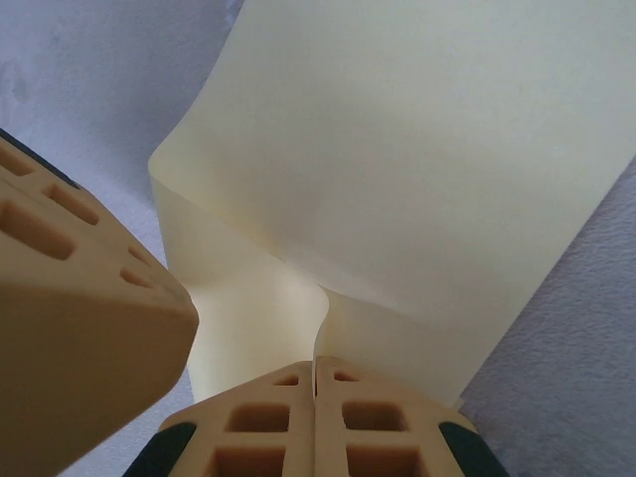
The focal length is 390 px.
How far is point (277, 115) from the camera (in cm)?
10.2
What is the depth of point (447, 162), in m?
0.083
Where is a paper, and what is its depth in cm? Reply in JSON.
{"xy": [415, 151], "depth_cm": 8.6}
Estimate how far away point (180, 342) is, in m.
0.061
